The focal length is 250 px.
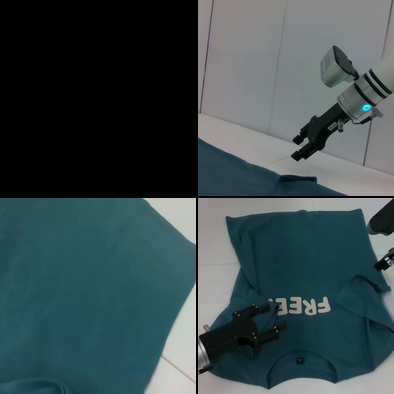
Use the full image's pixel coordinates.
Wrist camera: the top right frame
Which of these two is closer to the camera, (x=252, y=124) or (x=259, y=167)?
(x=259, y=167)

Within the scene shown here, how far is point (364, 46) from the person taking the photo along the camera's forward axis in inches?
31.90

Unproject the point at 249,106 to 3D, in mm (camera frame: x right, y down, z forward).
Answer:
(-193, 37, 1040)

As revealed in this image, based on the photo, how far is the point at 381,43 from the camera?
2.579ft

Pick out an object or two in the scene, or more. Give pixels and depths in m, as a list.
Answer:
- cloth (203, 163): 0.592 m

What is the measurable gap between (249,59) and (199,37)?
0.836ft

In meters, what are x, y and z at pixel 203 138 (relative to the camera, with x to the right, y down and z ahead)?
(-0.296, 0.130, 0.795)

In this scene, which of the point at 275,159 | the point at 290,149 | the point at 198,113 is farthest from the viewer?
the point at 198,113

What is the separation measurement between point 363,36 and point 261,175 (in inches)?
21.15

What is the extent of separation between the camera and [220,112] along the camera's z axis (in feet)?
3.666

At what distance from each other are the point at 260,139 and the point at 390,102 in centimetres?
45.9

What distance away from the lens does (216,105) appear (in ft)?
3.703

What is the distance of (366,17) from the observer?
31.93 inches

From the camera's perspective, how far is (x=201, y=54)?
112.0 cm

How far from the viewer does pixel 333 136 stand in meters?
0.857

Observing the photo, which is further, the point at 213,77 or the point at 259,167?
the point at 213,77

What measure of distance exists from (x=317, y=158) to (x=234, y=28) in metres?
0.658

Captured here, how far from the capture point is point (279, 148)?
833 millimetres
